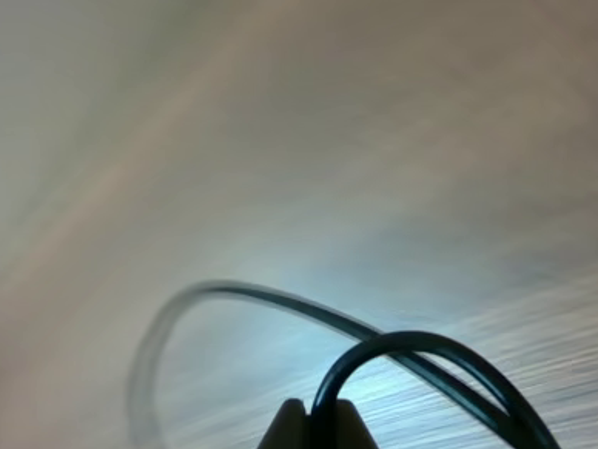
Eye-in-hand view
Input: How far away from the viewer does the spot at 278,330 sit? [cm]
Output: 25.0 centimeters
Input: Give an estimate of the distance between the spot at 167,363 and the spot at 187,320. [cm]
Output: 3.3 centimeters
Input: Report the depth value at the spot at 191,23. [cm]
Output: 33.0 centimeters
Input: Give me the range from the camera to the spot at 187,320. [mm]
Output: 302 millimeters
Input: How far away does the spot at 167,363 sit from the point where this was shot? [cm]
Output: 31.1 centimeters
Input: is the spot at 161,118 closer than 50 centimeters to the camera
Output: yes
